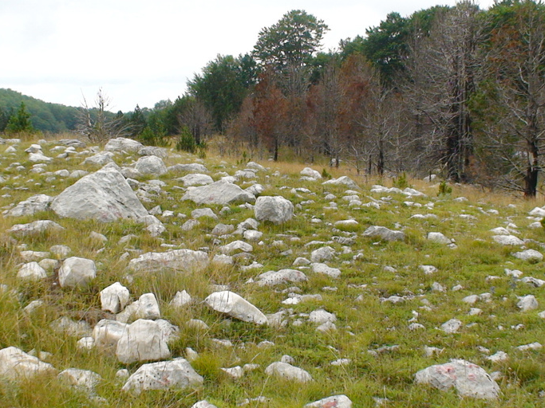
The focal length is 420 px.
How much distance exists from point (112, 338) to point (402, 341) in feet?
7.79

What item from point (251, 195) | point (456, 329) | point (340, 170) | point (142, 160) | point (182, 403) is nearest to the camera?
point (182, 403)

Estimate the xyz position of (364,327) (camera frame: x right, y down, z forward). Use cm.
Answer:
(86, 116, 386)

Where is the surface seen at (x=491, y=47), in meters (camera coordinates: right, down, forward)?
(12.52, -8.94, 23.29)

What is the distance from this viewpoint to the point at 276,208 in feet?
25.0

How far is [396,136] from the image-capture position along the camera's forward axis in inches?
796

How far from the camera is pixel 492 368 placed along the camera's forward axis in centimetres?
305

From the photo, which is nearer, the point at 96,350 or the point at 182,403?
the point at 182,403

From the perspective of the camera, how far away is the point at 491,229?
7856 mm

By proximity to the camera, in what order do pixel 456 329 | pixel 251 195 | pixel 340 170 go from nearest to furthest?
pixel 456 329 → pixel 251 195 → pixel 340 170

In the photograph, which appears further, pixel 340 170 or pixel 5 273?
pixel 340 170

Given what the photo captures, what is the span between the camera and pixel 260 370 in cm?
305

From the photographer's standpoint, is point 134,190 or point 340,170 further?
point 340,170

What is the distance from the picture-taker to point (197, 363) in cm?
297

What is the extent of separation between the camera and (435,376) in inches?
112

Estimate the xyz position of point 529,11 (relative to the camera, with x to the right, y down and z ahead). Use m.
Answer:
(11.20, -8.39, 17.74)

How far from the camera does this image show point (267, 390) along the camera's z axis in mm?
2720

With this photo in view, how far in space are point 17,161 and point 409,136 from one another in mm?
20298

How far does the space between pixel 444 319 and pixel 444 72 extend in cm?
2165

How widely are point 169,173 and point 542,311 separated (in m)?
9.28

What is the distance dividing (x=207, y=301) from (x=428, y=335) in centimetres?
204

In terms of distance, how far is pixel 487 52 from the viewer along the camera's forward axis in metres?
23.2

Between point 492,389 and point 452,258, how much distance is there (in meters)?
3.50
